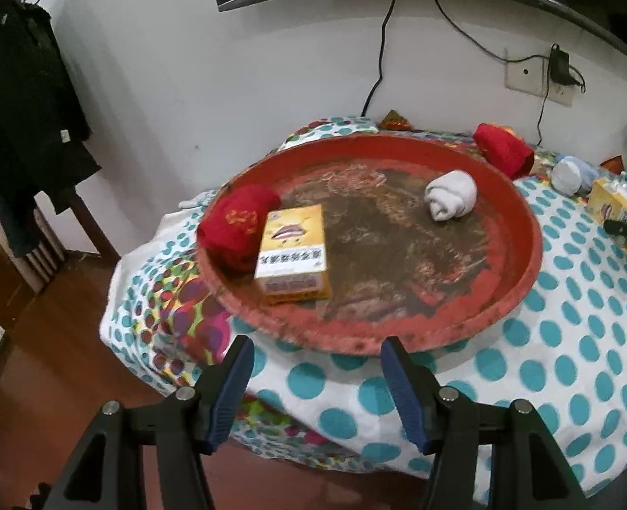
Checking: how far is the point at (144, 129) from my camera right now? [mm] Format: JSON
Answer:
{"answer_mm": 647}
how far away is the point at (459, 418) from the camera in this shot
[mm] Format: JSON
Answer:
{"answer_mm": 58}
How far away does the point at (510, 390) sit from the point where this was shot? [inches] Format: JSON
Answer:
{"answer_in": 4.7}
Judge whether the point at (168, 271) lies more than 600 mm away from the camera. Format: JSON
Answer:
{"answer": false}
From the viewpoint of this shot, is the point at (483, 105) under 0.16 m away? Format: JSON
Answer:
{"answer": false}
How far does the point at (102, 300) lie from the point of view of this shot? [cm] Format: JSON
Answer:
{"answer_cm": 120.0}
